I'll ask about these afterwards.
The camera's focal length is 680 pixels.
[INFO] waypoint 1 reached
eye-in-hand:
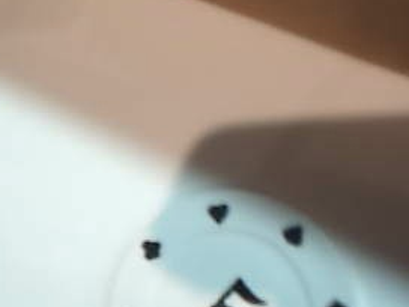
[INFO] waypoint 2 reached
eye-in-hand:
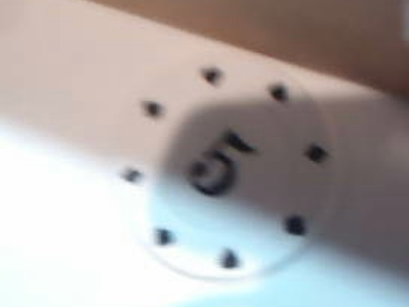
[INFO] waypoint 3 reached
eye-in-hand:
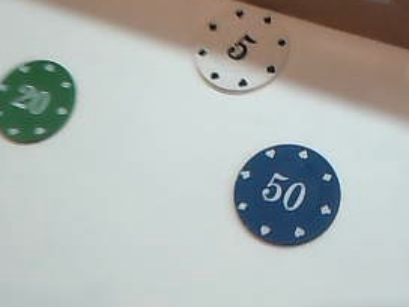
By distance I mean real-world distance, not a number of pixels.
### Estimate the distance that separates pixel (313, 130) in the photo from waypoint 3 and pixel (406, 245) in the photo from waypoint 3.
Straight line: 5.3cm.

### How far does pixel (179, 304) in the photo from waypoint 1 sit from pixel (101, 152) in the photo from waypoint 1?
2.9cm or so.

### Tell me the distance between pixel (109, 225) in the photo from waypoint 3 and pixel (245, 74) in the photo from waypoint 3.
I'd say 7.9cm.

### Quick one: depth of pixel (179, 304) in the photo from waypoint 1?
Roughly 10.9cm.

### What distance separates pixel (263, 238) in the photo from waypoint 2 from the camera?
Estimated at 11.5cm.

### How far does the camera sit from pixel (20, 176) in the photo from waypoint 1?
It's roughly 12.1cm from the lens.

